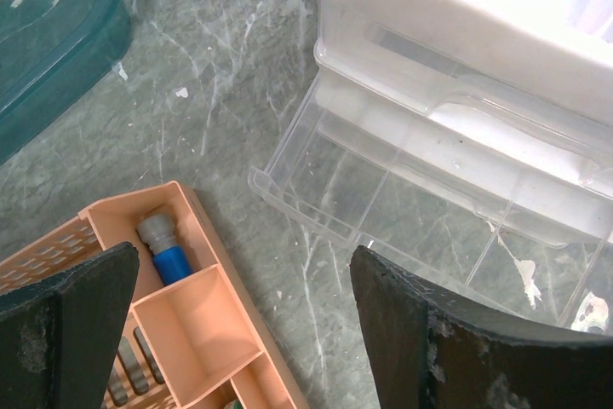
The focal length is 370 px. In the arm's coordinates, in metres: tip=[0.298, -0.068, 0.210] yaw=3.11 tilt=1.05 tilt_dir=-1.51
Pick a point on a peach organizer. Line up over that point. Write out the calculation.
Peach organizer: pixel (186, 332)
Where the gripper would land: (283, 258)
Gap right in the image ≈ -0.083 m
Gap up in the image ≈ -0.066 m
Image right, in the arm's axes = (cos(yaw), sin(yaw)) = (cos(3.11), sin(3.11)) = (-1.000, 0.032)
Image up, in the arm's axes = (-sin(yaw), cos(yaw)) = (-0.032, -1.000)
Move = gap right × image right + gap up × image up = -0.083 × (-1.000, 0.032) + (-0.066) × (-0.032, -1.000) = (0.085, 0.063) m
Goal = tip + move = (0.298, -0.068) + (0.085, 0.063) = (0.383, -0.005) m
Distance to move = √(0.085² + 0.063²) = 0.106 m
Lined up before moving (within 0.02 m)? 0.106 ≥ 0.02, so no
